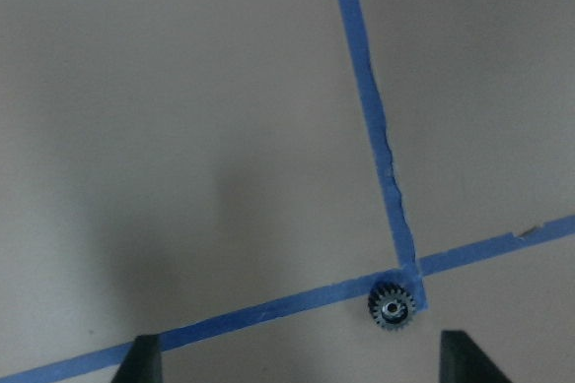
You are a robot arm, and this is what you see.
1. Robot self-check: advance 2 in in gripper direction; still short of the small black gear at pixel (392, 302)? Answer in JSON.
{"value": true}
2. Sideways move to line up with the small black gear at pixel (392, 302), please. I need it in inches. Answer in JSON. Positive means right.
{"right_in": 2.0}
